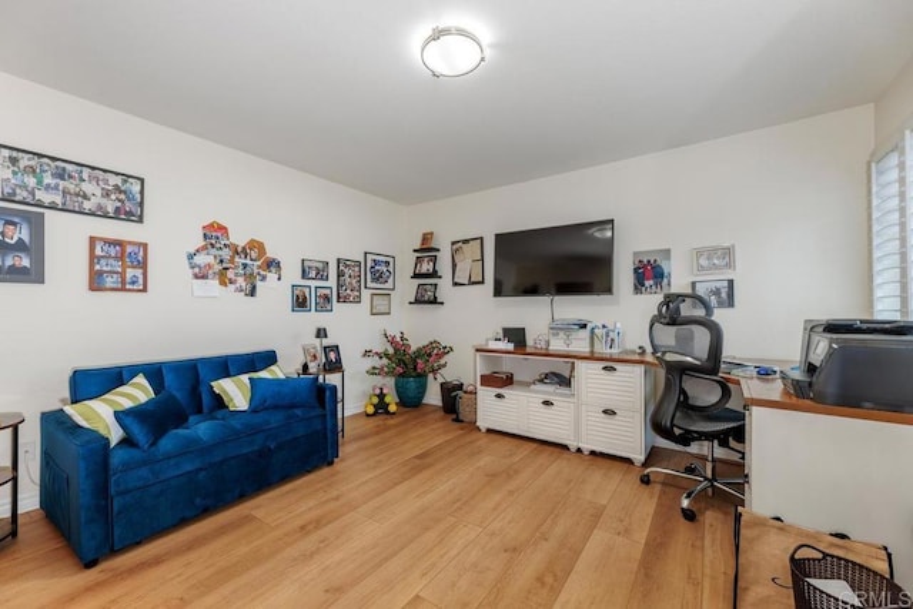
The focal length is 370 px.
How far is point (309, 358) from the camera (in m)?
3.583
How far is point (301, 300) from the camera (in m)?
3.672
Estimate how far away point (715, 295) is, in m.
2.920
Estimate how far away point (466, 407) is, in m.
3.852
